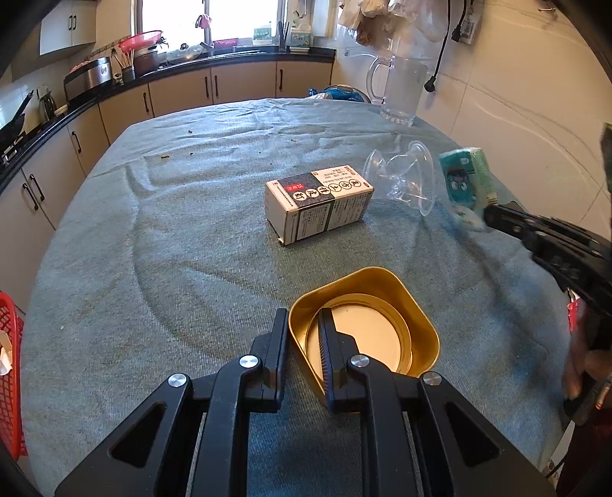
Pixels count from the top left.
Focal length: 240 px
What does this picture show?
Black gripper jaws reach into a gold container on a cloth-covered table in a kitchen, with a small box, clear glassware and a second gripper holding a small packet nearby.
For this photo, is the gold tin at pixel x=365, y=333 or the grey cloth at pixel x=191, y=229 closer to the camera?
The gold tin
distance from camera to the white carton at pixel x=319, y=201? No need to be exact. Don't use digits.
Fifteen centimetres
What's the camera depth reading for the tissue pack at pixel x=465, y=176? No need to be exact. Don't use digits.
Fifteen centimetres
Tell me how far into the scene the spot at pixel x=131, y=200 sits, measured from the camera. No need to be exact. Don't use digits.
Nineteen centimetres
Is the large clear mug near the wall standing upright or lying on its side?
It is standing upright.
